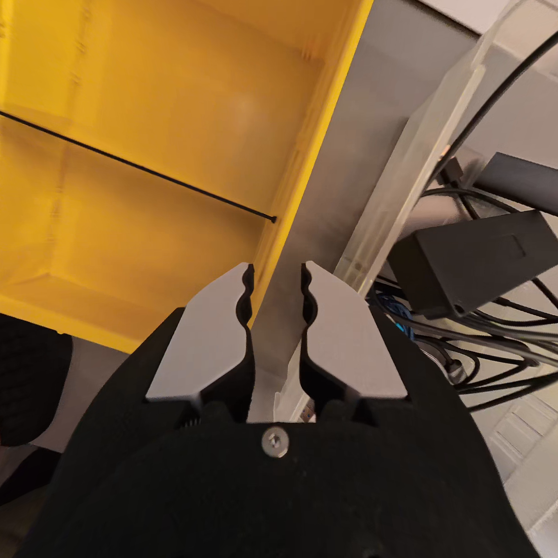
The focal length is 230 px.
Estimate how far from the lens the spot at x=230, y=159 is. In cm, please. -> Depth: 20.9 centimeters.
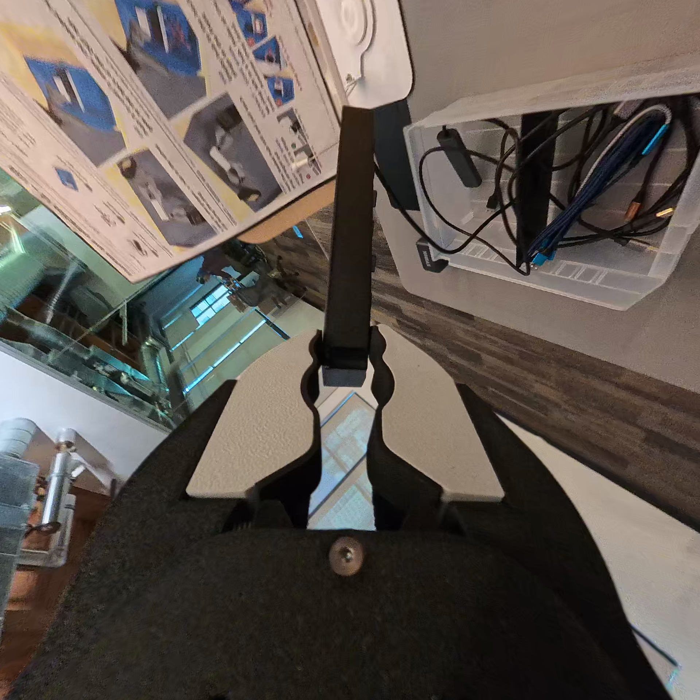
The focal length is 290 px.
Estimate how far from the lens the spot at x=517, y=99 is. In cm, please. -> Depth: 30.5 centimeters.
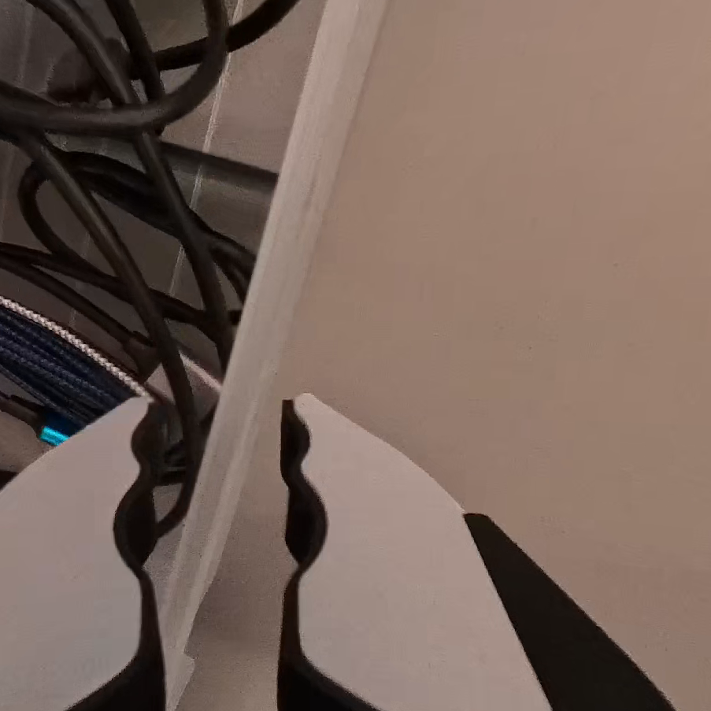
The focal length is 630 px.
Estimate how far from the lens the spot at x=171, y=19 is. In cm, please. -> Depth: 20.0 centimeters.
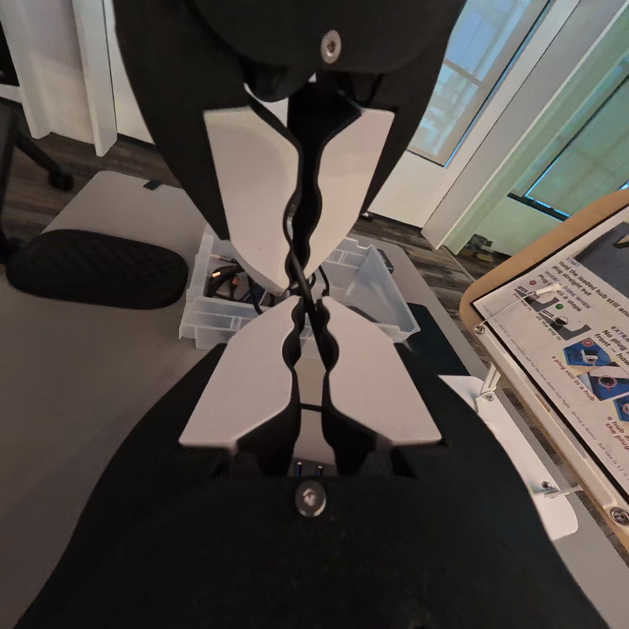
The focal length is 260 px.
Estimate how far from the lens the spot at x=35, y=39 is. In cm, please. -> Depth: 161.1 centimeters.
